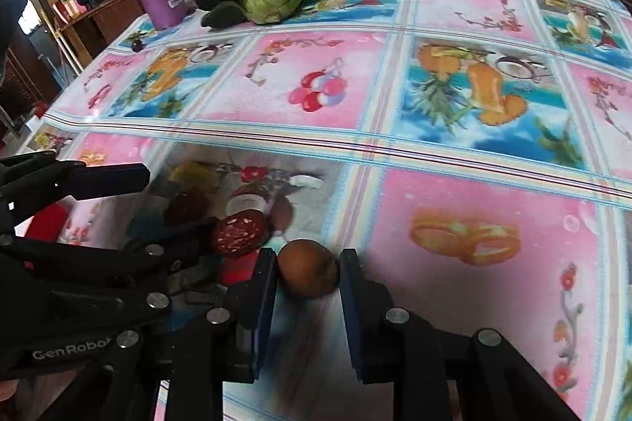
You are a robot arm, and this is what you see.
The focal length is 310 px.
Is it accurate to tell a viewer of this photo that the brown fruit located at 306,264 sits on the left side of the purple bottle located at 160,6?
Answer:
no
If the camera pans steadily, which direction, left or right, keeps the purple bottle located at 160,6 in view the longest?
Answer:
left
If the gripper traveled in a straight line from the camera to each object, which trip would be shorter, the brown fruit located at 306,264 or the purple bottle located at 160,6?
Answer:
the brown fruit
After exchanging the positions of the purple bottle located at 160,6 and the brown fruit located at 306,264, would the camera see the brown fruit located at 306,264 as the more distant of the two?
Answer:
yes
